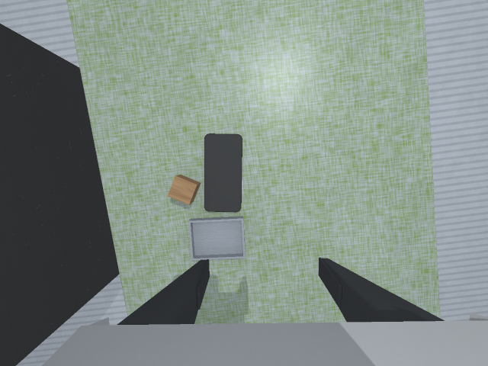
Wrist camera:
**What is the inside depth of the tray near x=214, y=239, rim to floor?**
1.4 centimeters.

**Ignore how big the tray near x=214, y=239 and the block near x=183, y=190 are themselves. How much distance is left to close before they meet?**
3.2 centimeters.

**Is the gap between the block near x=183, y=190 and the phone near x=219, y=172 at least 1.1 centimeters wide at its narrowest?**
No.

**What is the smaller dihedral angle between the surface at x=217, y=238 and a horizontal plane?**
0°.

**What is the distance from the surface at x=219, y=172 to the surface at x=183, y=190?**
7.1 centimeters.

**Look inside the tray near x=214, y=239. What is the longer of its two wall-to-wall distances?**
9.3 centimeters.

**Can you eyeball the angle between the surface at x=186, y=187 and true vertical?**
90°.

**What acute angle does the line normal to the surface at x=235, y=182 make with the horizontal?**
90°.

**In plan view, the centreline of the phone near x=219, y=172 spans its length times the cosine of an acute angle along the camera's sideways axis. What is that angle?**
89°.

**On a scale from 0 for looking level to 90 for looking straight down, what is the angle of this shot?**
84°.

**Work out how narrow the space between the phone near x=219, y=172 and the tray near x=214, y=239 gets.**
0.9 centimeters.

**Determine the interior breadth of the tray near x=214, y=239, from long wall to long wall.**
6.8 centimeters.

